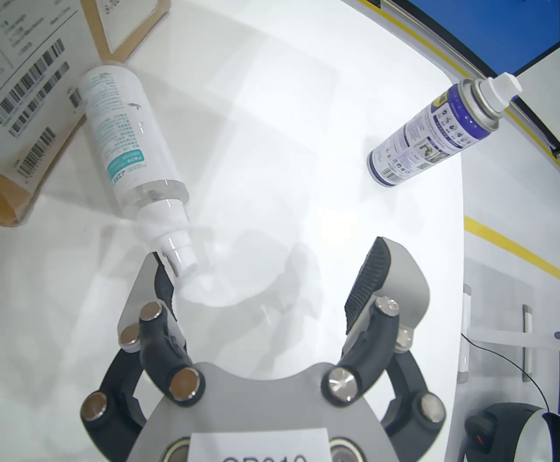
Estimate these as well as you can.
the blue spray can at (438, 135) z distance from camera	15.3 centimetres
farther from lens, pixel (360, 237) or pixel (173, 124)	pixel (360, 237)
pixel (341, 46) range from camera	24.7 centimetres
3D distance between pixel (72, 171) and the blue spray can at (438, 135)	26.6 centimetres
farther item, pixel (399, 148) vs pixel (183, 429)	pixel (399, 148)
